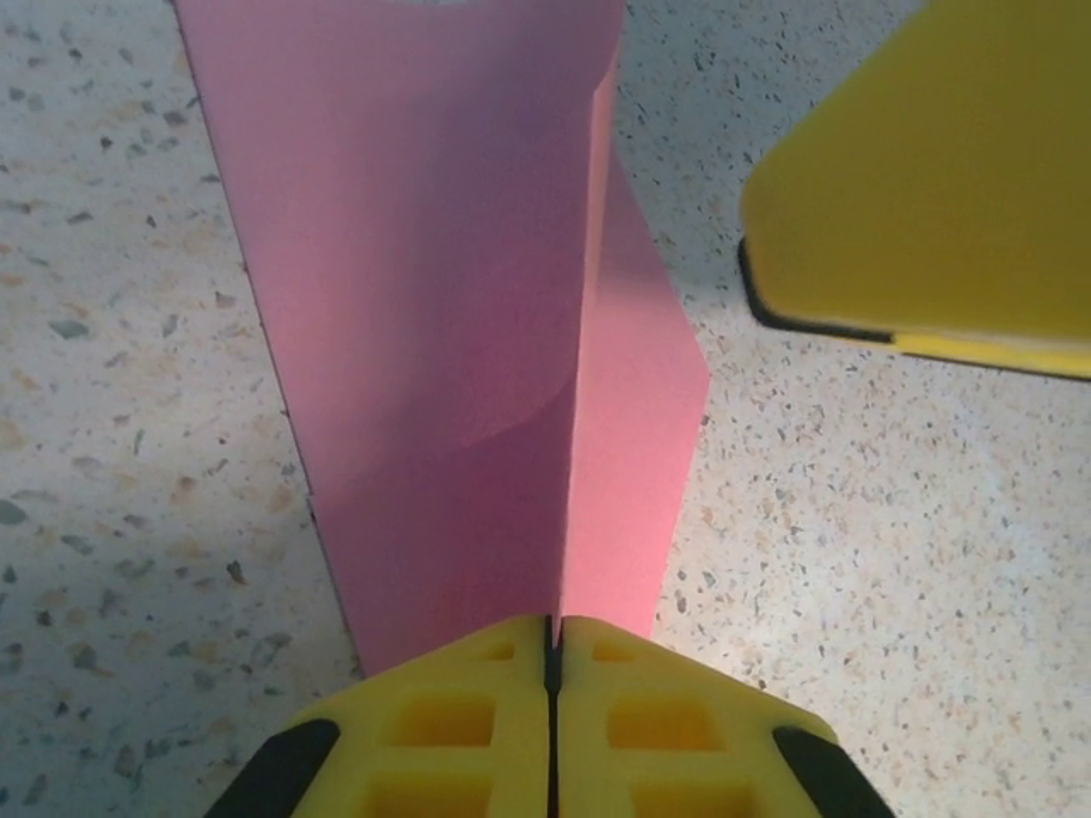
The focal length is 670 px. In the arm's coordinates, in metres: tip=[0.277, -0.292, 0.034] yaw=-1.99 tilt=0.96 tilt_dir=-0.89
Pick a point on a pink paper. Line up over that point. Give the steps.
Pink paper: pixel (411, 166)
Spot straight below the gripper: (477, 650)
Offset right in the picture ≈ -0.020 m
Offset up in the picture ≈ 0.091 m
Picture right, in the arm's axes = (cos(yaw), sin(yaw)) = (cos(-1.99), sin(-1.99)) = (-0.407, -0.913)
Picture up, in the arm's axes = (-sin(yaw), cos(yaw)) = (0.913, -0.407)
Move = offset right × picture right + offset up × picture up = -0.020 × (-0.407, -0.913) + 0.091 × (0.913, -0.407) = (0.091, -0.019) m
Target = tip + move = (0.277, -0.292) + (0.091, -0.019) = (0.368, -0.311) m
Distance to move = √(0.091² + (-0.019)²) = 0.093 m
Lined up before the move (within 0.02 m)? 0.093 ≥ 0.02, so no
